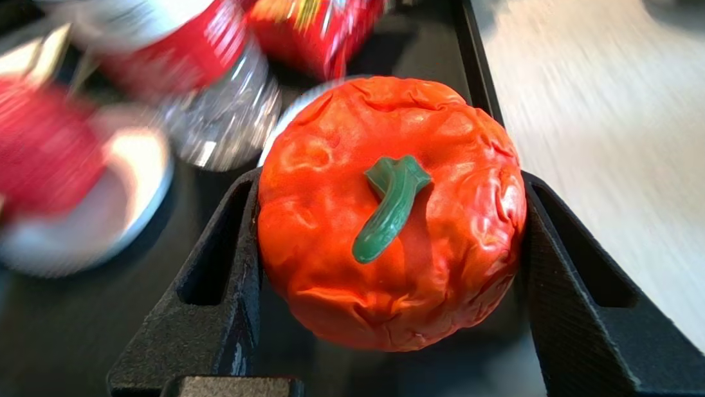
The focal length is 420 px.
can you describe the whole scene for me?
a dark gripper is holding a wrinkled orange-red ball with a green stem, like a toy pumpkin or tomato, above a dark tray. behind it, blurry, are a shiny red package, a clear container with red and white on it, and something red near a white dish. a pale surface runs along the right side.
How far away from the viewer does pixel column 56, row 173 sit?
Close to 0.243 metres.
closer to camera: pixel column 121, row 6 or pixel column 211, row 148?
Pixel column 121, row 6 is closer to the camera.
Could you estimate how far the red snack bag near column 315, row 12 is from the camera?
Close to 0.254 metres.
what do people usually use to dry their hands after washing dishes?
a towel
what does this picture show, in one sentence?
it's a close-up of a gripper holding a crinkled orange-red toy with a green stem over a dark tray of blurry items.
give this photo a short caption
gripper holding a wrinkly orange-red toy
